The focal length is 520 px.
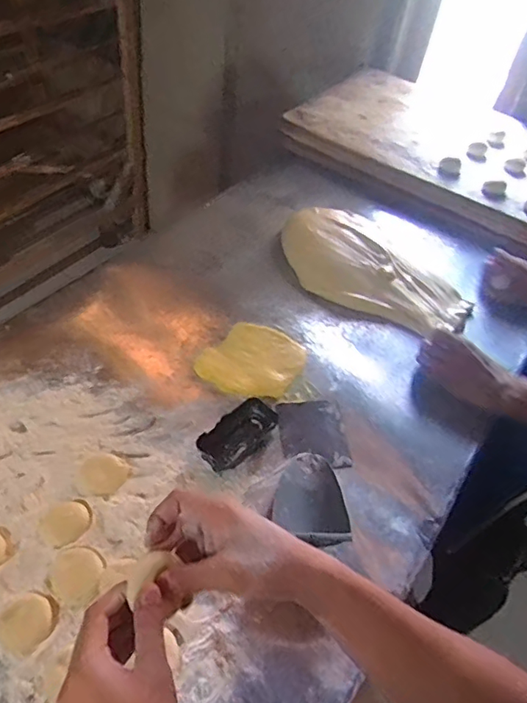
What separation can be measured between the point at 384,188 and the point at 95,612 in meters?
1.02

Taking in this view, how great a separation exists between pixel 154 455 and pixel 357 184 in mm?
822

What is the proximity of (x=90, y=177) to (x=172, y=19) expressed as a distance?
729 mm

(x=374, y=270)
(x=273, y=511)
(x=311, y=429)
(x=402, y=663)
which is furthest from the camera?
(x=374, y=270)

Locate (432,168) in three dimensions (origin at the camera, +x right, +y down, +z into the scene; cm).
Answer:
(34.5, -37.4, 105.4)

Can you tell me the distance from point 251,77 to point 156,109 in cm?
46.0

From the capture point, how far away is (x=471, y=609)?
44.96 inches

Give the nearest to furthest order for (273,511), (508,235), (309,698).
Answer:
(309,698), (273,511), (508,235)

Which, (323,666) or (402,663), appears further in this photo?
(323,666)

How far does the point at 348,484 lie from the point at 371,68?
1183 mm

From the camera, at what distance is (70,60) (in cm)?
181.3

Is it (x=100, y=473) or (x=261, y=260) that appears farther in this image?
(x=261, y=260)

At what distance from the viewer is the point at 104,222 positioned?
2188 mm

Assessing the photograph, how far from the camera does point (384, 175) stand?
1.13 metres

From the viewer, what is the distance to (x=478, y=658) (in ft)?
1.40

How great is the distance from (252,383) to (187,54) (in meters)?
1.39

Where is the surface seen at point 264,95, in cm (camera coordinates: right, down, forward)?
(0.2, -79.1, 157.9)

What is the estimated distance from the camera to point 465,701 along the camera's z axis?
0.40 meters

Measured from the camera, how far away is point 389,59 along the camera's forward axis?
1305 millimetres

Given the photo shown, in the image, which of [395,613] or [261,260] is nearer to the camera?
[395,613]

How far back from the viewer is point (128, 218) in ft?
7.30

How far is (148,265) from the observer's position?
89.0 centimetres

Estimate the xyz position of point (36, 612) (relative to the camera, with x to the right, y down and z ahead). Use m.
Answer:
(-0.220, 0.251, 0.509)
